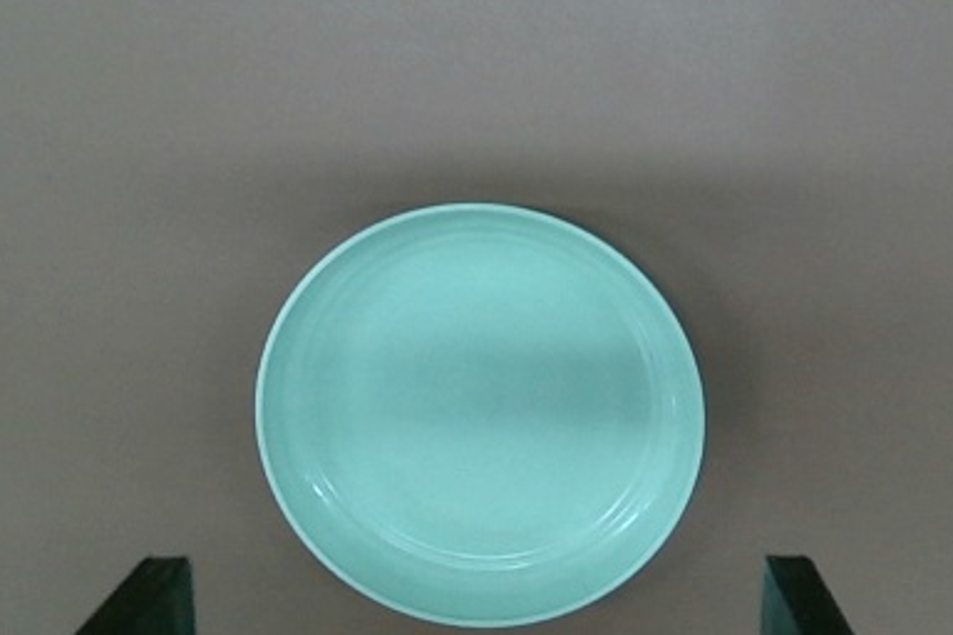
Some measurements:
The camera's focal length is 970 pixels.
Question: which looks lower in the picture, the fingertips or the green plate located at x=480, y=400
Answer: In the picture, the fingertips appear lower than the green plate located at x=480, y=400.

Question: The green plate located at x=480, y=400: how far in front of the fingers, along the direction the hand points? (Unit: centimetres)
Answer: 27.5 centimetres more.

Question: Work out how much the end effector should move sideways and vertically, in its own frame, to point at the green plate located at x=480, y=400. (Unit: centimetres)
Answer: Move the gripper 1.8 centimetres to the left and 4.8 centimetres down.

